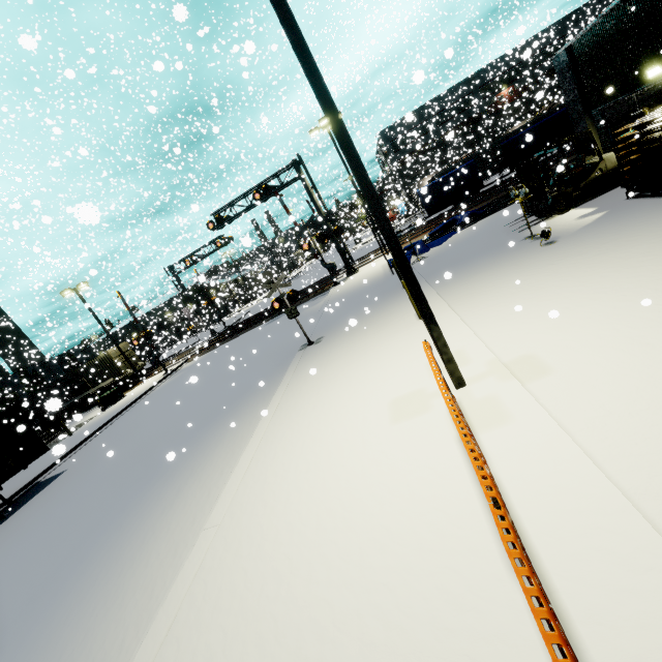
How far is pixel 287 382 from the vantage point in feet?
32.4

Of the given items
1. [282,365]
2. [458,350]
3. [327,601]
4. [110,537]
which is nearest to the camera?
[327,601]

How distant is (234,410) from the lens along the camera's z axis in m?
11.0

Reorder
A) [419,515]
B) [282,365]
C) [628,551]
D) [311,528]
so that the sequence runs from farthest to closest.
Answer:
[282,365] > [311,528] > [419,515] > [628,551]

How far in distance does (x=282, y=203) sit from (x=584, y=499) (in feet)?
74.9

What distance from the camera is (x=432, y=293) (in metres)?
10.6

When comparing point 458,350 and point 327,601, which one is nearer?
point 327,601

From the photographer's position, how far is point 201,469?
26.8 feet

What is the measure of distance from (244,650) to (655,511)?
390 cm

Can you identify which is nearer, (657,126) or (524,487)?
(524,487)

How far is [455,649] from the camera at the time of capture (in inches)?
96.5

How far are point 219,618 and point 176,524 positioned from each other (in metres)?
3.30

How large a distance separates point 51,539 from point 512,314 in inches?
512

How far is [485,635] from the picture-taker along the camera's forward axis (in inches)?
95.6

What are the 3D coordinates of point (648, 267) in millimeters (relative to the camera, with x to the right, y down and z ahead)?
(5762, -1156, 6016)

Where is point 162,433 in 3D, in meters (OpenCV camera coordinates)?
(-6.48, 3.97, 12.76)

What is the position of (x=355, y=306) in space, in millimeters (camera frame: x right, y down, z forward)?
(1068, -1068, 14547)

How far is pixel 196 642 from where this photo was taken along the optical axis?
3570mm

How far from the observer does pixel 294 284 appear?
50.8 meters

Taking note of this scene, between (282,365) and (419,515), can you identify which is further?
(282,365)

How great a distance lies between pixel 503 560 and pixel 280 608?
228cm

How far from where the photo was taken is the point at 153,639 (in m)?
3.85

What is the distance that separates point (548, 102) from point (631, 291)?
64.0 meters
